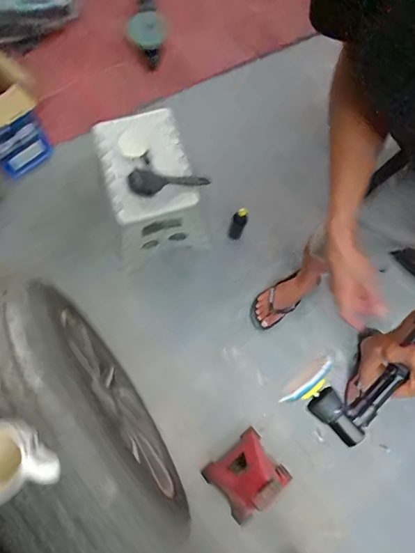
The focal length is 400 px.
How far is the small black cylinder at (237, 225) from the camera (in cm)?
123.9
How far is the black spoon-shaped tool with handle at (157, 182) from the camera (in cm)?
103.8
